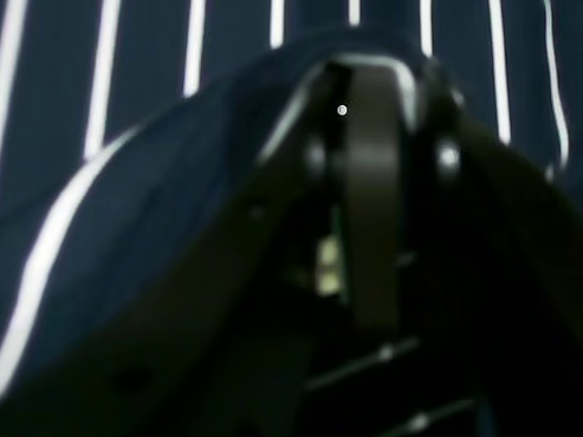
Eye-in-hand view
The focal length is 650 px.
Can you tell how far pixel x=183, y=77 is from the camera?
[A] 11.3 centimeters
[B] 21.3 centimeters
B
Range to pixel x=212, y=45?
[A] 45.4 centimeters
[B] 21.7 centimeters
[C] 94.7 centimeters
B
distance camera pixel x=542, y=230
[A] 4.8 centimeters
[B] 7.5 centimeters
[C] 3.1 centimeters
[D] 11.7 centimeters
B
